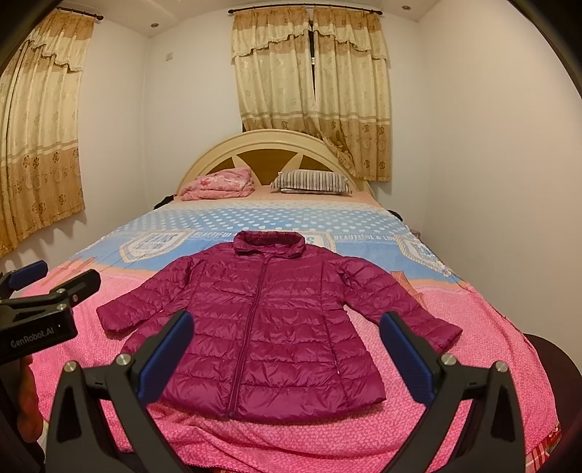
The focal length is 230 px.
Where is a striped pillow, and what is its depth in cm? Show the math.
Pixel: (302, 181)
Opposite edges: (274, 180), (347, 182)
Size in the image = sqrt((347 - 274)**2 + (182 - 180)**2) = 73 px
Physical size ~ 55.0 cm
Distance from the camera = focal length * physical size / size in the image = 230 * 55.0 / 73 = 173.3 cm
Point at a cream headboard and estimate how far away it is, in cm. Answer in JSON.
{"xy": [269, 151], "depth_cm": 182.9}
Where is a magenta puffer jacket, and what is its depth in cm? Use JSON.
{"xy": [275, 350], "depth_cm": 33.6}
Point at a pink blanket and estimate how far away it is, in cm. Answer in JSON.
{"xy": [227, 183], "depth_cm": 157.9}
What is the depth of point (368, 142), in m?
1.685
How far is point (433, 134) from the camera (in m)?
1.477
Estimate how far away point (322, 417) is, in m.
0.235
